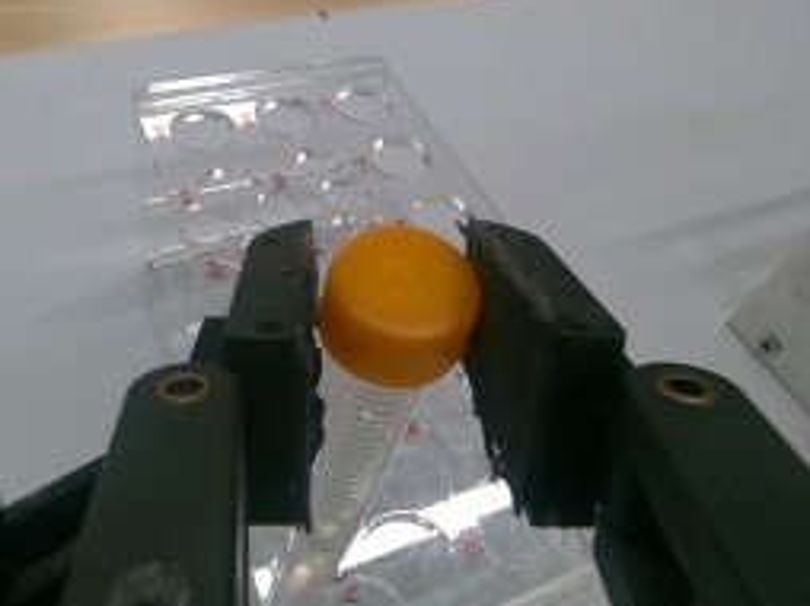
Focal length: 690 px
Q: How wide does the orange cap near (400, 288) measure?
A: 1.8 centimetres
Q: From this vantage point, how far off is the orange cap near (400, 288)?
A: 8.1 centimetres
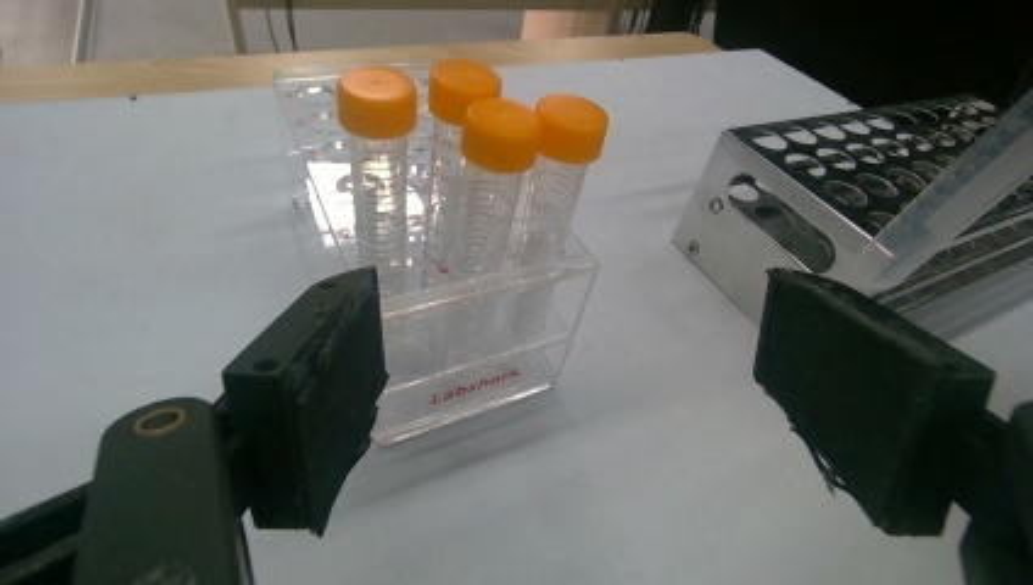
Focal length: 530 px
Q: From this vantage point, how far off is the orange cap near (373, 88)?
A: 13.6 centimetres
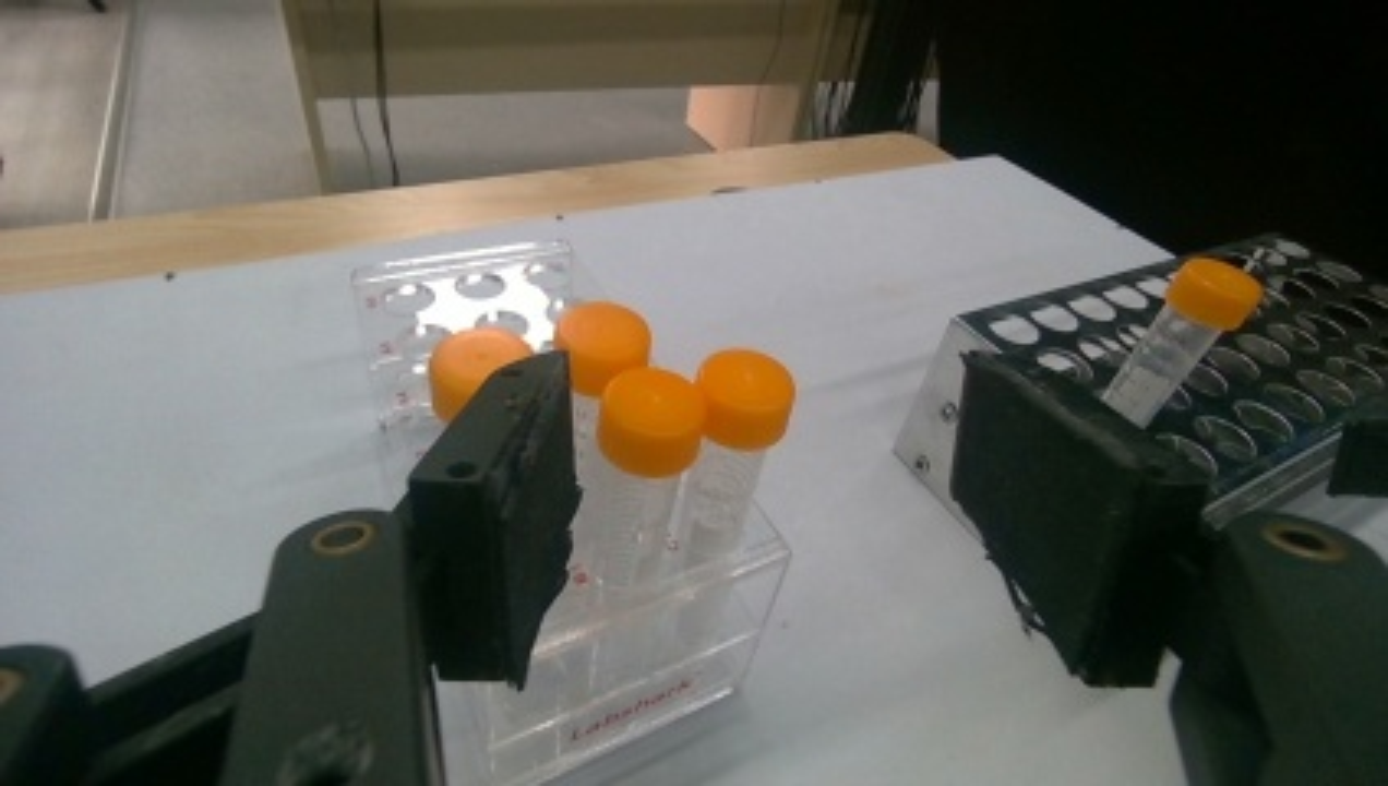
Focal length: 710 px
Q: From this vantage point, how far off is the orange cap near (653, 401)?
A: 13.6 centimetres
